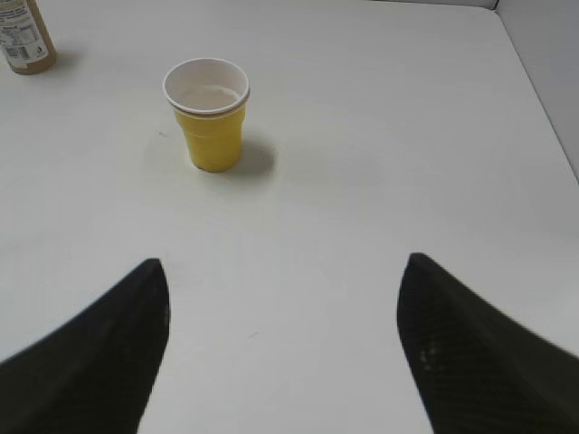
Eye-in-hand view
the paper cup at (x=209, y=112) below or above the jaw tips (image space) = above
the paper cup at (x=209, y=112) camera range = 33.7 cm
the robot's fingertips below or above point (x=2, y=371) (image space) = above
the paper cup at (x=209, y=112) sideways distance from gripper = left 5.5 cm
